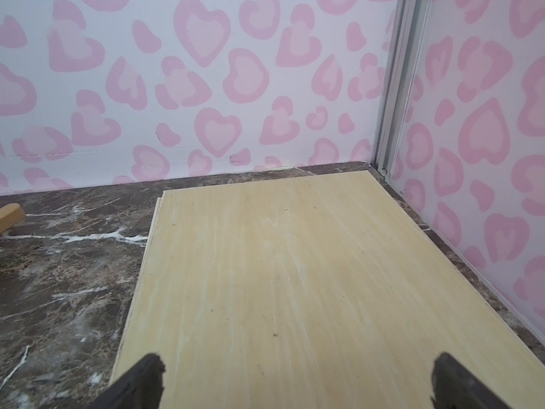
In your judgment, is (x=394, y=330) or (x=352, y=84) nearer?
(x=394, y=330)

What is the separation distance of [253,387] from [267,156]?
0.365 m

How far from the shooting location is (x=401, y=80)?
436 millimetres

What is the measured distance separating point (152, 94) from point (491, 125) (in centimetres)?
45.3

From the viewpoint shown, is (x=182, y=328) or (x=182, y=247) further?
(x=182, y=247)

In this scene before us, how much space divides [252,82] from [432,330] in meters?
0.384

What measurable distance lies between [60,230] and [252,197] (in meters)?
0.233

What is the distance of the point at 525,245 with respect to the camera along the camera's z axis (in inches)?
11.10

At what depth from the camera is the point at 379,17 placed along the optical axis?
1.350ft

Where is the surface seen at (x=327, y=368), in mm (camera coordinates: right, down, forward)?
(40, 110, 192)

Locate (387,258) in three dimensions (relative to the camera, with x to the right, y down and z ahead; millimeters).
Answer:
(121, 53, 277)

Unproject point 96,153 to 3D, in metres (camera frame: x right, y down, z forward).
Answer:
(-0.269, -0.072, 0.452)

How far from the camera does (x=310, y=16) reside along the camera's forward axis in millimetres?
401

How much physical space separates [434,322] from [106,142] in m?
0.485

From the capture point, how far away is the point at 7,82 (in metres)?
0.395

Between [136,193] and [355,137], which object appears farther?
[355,137]

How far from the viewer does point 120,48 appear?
0.393 m

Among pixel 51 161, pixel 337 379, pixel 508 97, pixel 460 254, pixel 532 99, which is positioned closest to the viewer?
pixel 337 379

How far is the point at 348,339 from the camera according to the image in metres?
0.209

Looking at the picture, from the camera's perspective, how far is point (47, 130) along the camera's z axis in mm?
429

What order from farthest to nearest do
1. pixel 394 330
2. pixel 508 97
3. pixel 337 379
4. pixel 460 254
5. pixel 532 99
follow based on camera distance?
pixel 460 254 > pixel 508 97 > pixel 532 99 > pixel 394 330 > pixel 337 379

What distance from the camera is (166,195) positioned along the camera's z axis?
37.9cm

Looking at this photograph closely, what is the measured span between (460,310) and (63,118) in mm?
539
